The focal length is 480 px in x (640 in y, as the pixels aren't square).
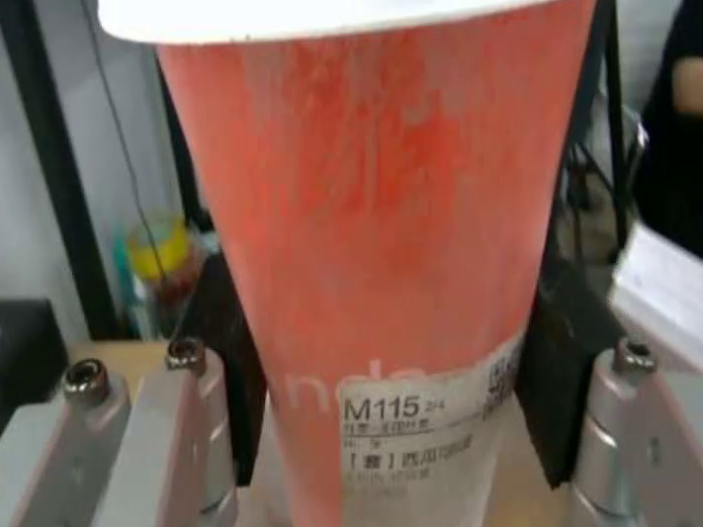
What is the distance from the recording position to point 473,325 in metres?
0.077

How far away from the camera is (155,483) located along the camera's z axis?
0.062 meters

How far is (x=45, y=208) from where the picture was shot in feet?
2.877

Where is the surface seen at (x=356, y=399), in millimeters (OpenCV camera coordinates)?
(1, 17, 82)

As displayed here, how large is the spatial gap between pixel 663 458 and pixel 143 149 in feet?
4.196

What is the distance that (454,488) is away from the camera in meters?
0.097

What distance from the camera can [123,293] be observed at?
39.17 inches

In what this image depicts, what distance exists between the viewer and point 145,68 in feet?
3.971

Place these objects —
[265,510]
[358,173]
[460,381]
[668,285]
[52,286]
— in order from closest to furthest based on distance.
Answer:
[358,173]
[460,381]
[668,285]
[265,510]
[52,286]

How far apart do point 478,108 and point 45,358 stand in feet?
2.516

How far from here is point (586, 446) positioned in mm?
90

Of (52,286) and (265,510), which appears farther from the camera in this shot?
(52,286)

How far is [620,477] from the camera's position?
0.085m

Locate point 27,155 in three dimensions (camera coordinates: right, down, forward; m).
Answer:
(-0.572, -0.143, 0.829)

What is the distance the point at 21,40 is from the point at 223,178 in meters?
0.825

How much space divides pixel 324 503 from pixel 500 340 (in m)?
0.044

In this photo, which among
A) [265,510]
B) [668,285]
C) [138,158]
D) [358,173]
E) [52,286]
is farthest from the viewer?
[138,158]

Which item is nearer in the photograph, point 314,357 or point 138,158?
point 314,357

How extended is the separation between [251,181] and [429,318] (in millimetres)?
31

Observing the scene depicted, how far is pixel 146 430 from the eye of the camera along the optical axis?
2.69 inches

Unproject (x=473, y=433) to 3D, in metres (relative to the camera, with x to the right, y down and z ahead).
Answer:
(0.023, 0.024, 0.092)

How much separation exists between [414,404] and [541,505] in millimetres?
289

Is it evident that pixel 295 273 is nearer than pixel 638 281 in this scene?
Yes
